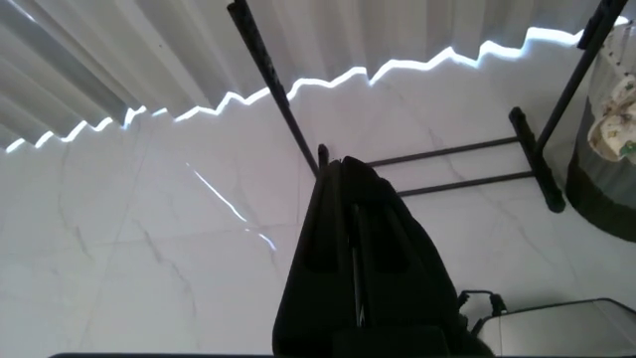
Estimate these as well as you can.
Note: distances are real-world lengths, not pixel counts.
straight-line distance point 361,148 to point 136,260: 3 feet
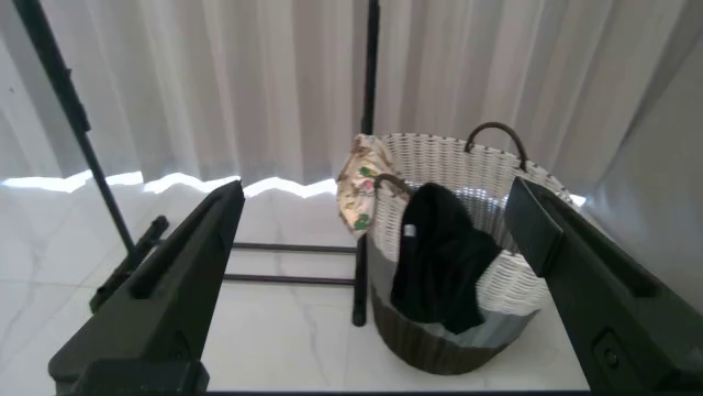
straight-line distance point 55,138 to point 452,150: 5 feet
